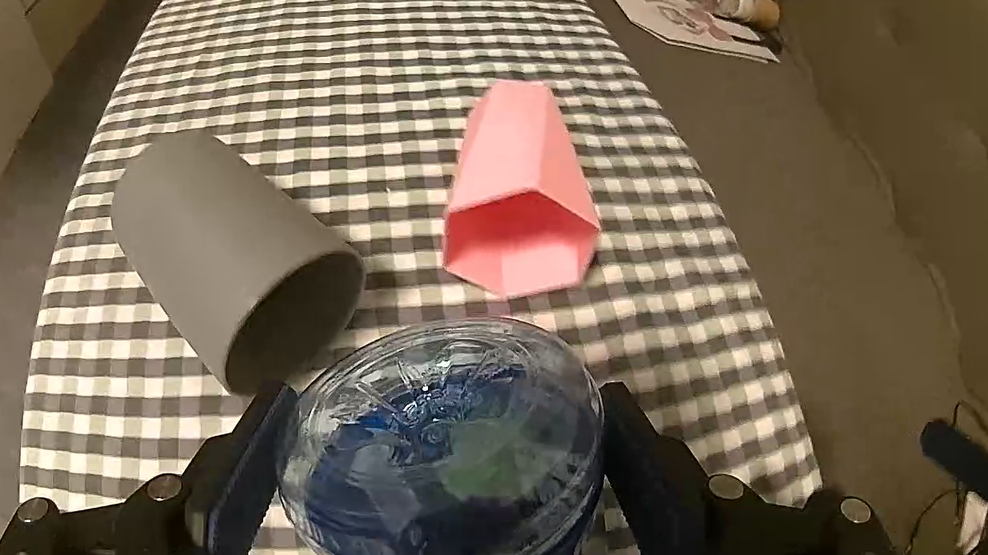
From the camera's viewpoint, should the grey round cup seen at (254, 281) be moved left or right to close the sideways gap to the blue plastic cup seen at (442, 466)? Right
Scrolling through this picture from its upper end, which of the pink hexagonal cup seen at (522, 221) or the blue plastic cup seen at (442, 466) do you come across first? The pink hexagonal cup
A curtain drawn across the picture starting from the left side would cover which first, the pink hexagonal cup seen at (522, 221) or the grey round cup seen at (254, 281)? The grey round cup
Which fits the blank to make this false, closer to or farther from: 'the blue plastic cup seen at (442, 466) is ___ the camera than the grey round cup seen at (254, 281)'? Farther from
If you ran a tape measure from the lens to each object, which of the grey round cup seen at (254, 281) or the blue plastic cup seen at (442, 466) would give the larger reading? The grey round cup
